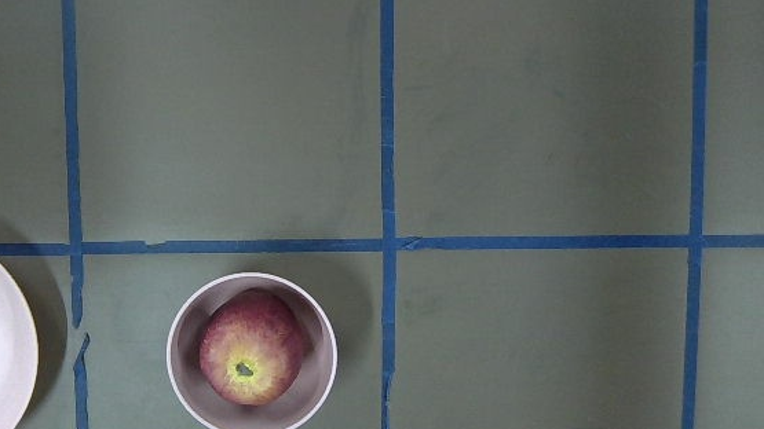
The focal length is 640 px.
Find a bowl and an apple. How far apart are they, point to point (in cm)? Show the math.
Bowl: at (238, 421), depth ≈ 46.7 cm
Apple: at (251, 355), depth ≈ 43.2 cm
Offset across the image ≈ 5.7 cm
Depth offset = 46.7 - 43.2 = 3.5 cm
Distance = sqrt(offset across the image^2 + depth offset^2) = sqrt(5.7^2 + 3.5^2) = 6.7 cm
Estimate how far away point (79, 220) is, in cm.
49.5
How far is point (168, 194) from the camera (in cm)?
49.4
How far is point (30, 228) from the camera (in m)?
0.496
